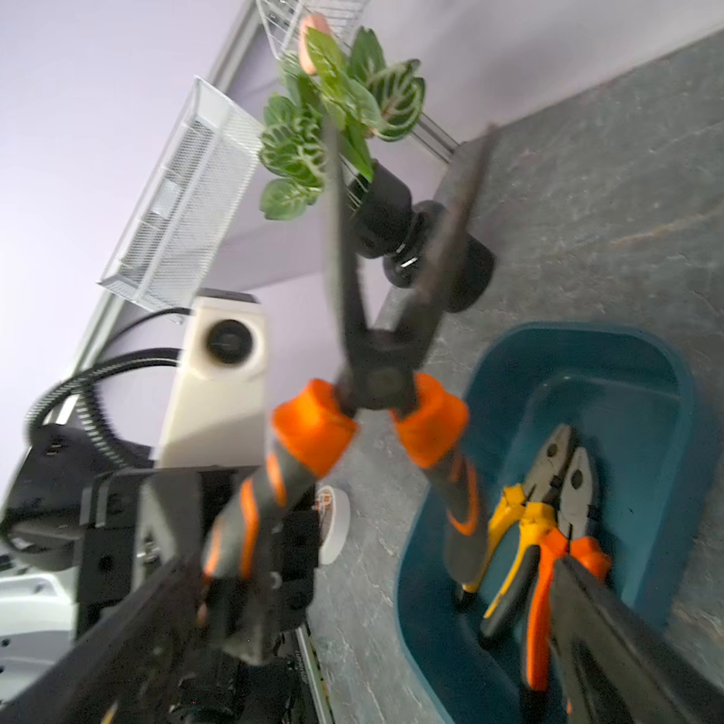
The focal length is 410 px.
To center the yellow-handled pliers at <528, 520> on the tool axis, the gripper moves 11.4 centimetres to the right and 14.4 centimetres down.
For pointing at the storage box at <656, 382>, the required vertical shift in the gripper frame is down.
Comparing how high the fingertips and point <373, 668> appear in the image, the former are higher.
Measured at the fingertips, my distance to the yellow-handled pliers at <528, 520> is 23.7 centimetres.
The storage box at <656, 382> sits 26.1 centimetres from the gripper's fingertips.
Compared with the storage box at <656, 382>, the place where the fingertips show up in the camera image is lower.
